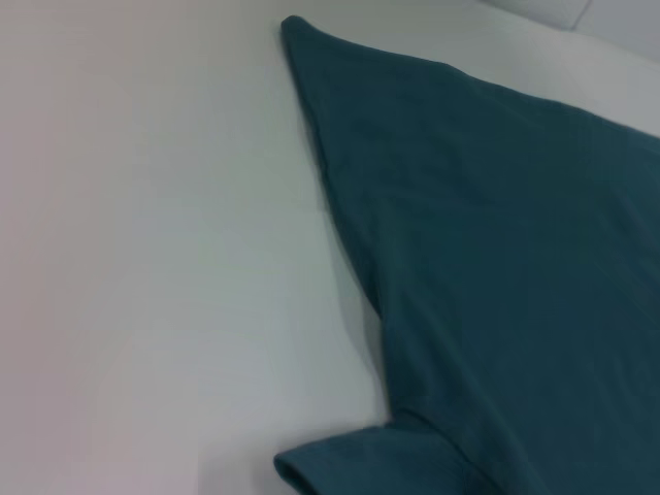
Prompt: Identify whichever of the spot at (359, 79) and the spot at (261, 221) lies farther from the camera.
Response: The spot at (359, 79).

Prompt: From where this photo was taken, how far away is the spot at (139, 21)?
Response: Roughly 49.3 cm.

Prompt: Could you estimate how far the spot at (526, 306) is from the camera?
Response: Roughly 39.8 cm.

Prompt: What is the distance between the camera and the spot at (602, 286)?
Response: Roughly 45.0 cm.

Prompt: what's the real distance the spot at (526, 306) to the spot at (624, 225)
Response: Roughly 19.4 cm.

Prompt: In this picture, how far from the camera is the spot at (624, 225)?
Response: Roughly 53.5 cm.

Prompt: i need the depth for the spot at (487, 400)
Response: Roughly 31.3 cm.

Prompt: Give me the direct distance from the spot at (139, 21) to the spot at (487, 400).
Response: Roughly 38.3 cm.

